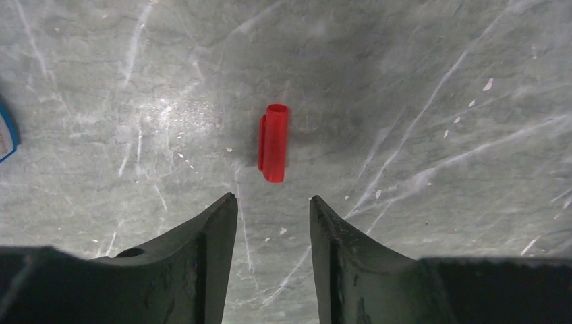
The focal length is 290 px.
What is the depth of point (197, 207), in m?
0.182
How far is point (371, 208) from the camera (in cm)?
19.0
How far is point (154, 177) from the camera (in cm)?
16.8
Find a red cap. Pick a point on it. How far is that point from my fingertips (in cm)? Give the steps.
Where the fingertips would meet: pixel (273, 198), depth ≈ 14.9 cm
Red cap: pixel (272, 135), depth ≈ 14.5 cm
Ahead = object depth − fingertip depth = 14.5 − 14.9 = -0.4 cm
Right of the fingertips ≈ 0.0 cm
Down from the fingertips ≈ -3.2 cm
Distance = √(ahead² + right² + down²) = √((-0.4)² + 0.0² + (-3.2)²) = 3.2 cm
